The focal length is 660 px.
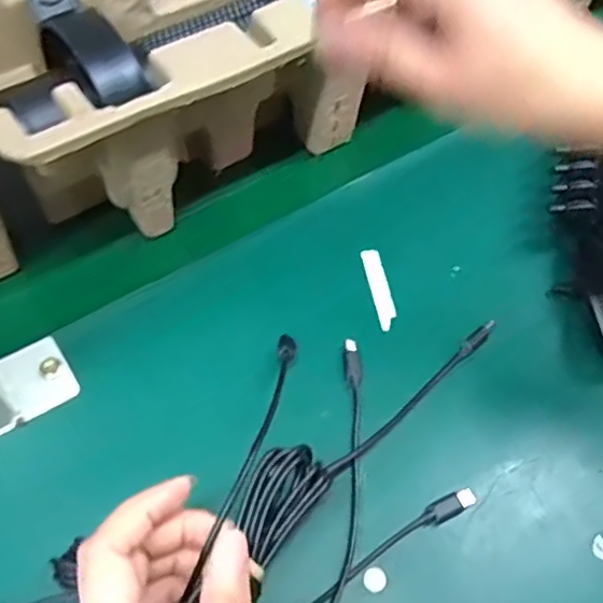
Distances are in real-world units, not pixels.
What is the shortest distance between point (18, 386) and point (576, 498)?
0.342 m

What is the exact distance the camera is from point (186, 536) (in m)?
0.265

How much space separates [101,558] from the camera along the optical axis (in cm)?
22.6

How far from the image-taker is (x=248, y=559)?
0.256 meters

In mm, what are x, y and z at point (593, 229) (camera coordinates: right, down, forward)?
(177, -42, 399)

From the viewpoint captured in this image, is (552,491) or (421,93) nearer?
(421,93)

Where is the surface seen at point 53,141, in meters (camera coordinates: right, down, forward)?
(-0.111, -0.071, 0.310)

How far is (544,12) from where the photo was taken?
11.09 inches

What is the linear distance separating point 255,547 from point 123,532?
5.6cm

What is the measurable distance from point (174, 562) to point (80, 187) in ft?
0.742

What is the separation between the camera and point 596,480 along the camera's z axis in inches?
16.27

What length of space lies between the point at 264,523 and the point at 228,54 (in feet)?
0.755

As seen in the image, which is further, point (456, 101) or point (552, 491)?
point (552, 491)

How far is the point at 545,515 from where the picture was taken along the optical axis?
0.419 m

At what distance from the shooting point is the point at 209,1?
420 millimetres

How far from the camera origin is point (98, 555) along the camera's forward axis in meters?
0.226

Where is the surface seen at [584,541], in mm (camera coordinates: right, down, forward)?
(181, 153, 407)

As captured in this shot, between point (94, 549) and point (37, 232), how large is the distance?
0.241m

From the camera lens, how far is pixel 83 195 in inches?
15.86
